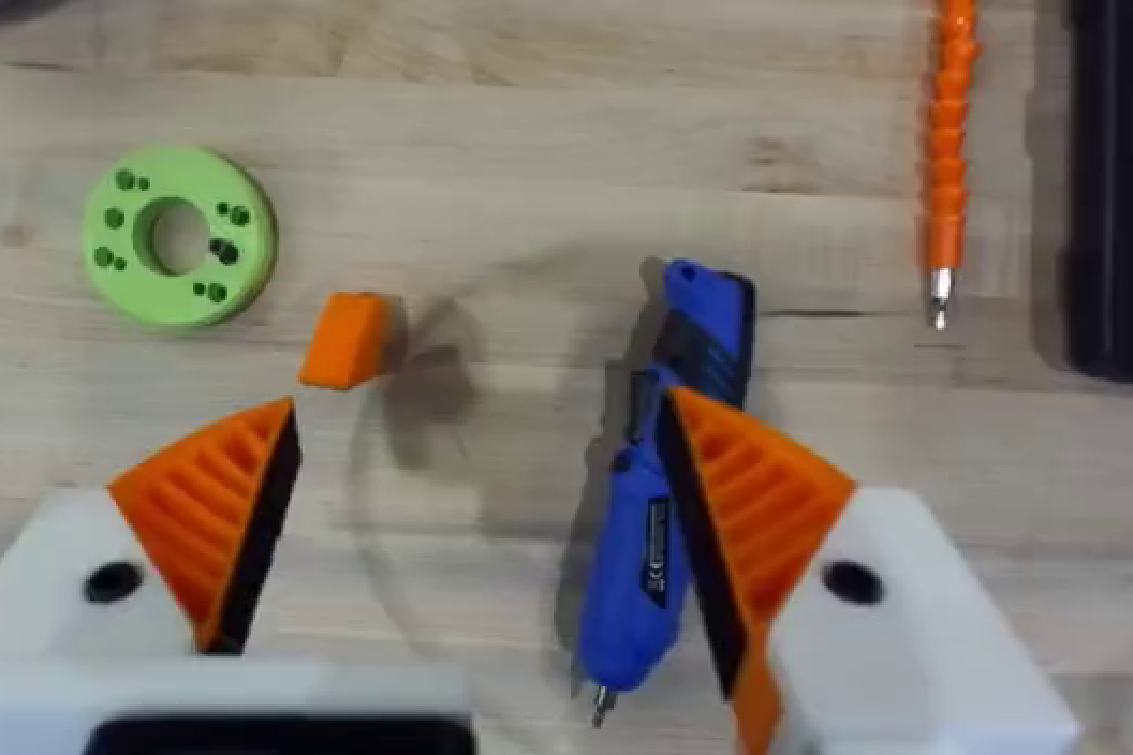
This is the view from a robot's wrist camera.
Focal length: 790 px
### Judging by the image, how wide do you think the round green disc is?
~90 mm.

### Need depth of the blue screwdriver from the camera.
~357 mm.

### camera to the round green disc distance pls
~374 mm.

